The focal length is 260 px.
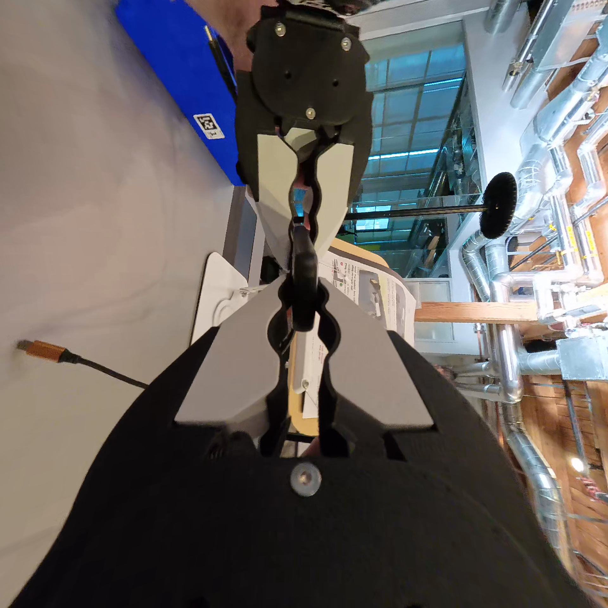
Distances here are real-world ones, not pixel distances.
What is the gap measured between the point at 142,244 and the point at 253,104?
22.5 centimetres

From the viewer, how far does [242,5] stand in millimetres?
173

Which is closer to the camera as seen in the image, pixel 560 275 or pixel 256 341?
pixel 256 341

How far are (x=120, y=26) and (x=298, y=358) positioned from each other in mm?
440

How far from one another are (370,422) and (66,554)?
0.204ft

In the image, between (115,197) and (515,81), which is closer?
(115,197)

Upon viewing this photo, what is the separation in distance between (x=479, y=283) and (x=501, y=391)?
4.637 feet

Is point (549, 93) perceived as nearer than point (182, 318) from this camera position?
No

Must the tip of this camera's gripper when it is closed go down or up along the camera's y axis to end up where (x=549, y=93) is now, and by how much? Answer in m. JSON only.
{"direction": "up", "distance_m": 2.495}

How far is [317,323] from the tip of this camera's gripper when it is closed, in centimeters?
26.1

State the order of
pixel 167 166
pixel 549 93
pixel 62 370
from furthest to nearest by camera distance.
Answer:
pixel 549 93 → pixel 167 166 → pixel 62 370

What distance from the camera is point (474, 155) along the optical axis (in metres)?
3.933

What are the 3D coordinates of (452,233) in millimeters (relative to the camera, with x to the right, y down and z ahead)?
(2364, -1113, 4048)

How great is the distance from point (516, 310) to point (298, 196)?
3.300m

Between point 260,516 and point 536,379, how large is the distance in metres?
4.267

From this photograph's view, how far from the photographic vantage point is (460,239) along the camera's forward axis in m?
3.755

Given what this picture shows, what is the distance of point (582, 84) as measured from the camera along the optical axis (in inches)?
85.46

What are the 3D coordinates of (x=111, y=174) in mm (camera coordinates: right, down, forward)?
(-201, -135, 266)

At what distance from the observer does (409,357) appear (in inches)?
3.26

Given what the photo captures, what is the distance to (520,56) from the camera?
284.3 centimetres

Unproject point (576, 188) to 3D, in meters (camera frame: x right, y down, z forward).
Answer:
(2.809, -1.188, 2.626)

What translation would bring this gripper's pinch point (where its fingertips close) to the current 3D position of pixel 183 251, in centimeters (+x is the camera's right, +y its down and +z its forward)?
(-17.8, -6.2, 22.2)

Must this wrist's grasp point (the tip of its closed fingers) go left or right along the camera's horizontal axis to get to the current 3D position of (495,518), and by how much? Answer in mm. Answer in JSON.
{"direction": "right", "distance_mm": 36}

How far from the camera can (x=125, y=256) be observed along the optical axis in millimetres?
283

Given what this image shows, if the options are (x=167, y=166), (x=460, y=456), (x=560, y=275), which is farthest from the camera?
(x=560, y=275)

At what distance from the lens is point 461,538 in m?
0.043

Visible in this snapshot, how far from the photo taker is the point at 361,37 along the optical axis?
3863mm
